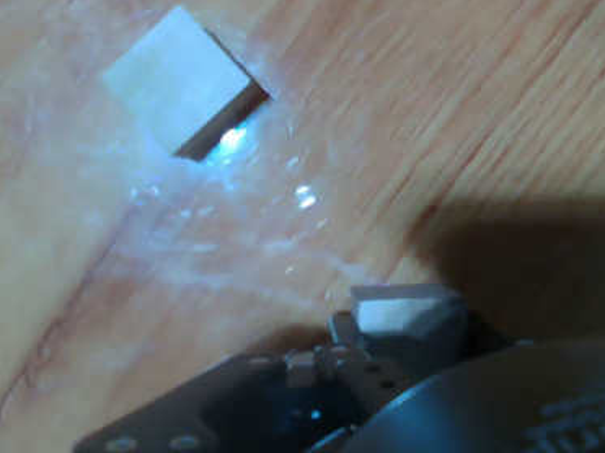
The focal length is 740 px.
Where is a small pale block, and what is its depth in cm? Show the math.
Location: (180, 83)
Endpoints: (142, 125), (223, 49)
Size in the image = sqrt((223 - 142)**2 + (125 - 49)**2) = 111 px
Real size ~ 3.0 cm
Depth = focal length * real size / size in the image = 740 * 3.0 / 111 = 20.0 cm
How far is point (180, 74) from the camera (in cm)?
19.8
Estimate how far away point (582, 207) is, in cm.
22.4
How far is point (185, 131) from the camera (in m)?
0.198
